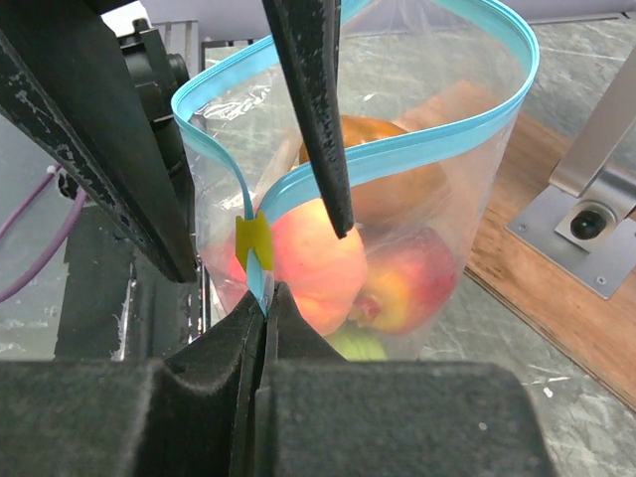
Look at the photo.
Tell me which way, left or right, the TCP should go for the wooden board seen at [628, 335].
Right
how far is the wooden board in front of gripper along the direction its pointing
79 millimeters
